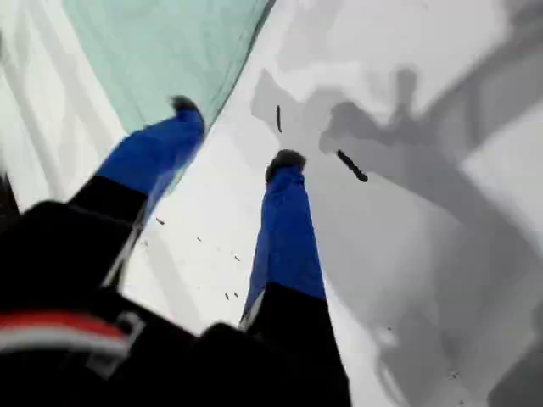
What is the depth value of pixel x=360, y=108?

19.2 cm.

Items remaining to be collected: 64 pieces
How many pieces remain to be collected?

64 pieces

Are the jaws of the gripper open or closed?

Open

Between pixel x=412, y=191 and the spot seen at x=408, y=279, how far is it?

4.2 cm.

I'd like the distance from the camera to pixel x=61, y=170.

50.3 cm.

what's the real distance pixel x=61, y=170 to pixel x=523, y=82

49.1 cm.

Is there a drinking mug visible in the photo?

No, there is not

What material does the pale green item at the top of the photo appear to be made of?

Fabric

